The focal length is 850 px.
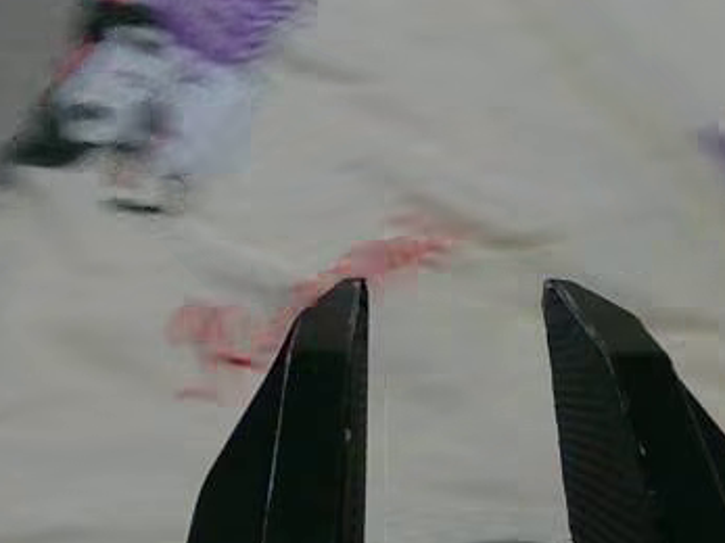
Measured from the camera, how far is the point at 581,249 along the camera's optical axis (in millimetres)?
394

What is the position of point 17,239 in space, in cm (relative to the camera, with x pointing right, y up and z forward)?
(-17.2, 1.7, 43.3)

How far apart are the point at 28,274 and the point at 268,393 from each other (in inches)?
14.58

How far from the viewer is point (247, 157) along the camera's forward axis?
43.5 cm

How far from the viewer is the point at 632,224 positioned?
1.301 ft

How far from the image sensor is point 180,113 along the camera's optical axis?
1.478 ft

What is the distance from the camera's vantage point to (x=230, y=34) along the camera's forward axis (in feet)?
1.53

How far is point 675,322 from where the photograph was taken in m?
0.38

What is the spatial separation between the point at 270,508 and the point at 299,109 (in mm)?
384

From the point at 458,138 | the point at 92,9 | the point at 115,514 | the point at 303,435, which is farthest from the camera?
the point at 92,9

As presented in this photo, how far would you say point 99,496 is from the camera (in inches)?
14.48

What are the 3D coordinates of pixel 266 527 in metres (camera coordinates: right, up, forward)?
(-0.008, -0.021, 0.073)

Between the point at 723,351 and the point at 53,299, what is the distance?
12.00 inches

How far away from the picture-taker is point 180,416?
38.0 cm

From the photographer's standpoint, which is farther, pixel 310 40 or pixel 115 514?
pixel 310 40

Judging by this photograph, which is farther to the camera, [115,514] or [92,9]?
[92,9]

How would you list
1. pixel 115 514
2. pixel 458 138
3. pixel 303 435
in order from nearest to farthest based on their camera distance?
pixel 303 435 < pixel 115 514 < pixel 458 138

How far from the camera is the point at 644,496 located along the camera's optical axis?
7.7 cm

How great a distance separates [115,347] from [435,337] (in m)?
0.15

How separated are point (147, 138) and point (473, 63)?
176 mm

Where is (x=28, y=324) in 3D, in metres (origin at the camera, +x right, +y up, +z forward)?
(-0.157, -0.025, 0.410)

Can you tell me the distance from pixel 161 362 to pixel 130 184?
9.9 centimetres

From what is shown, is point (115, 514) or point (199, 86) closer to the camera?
point (115, 514)
